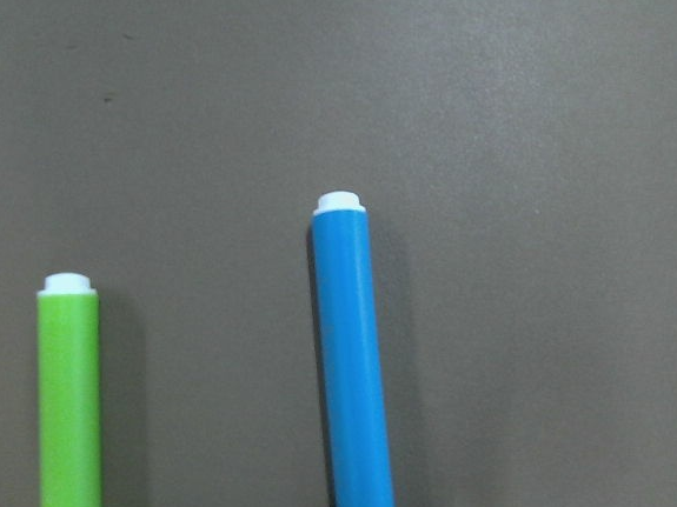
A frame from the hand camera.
Operator: Tell me how far into the scene pixel x=100, y=33 sits, measured from the camera.
Robot: 6.7 inches.
Operator: How far is pixel x=524, y=95 from where the picture was taken?
Robot: 6.6 inches.
Operator: Could you estimate how far pixel x=273, y=275 is from the camera?
Robot: 6.3 inches.
Operator: Pixel x=488, y=252: more than 10 inches from the lens or not? Yes or no?
Robot: No.
Operator: How far is pixel x=299, y=366 from me, looking through this camera?
Robot: 6.2 inches.
Operator: What's the distance to pixel x=578, y=318 from the camera position?
Robot: 6.2 inches.
Operator: How much distance separates the camera from pixel x=22, y=55?
Robot: 6.6 inches.
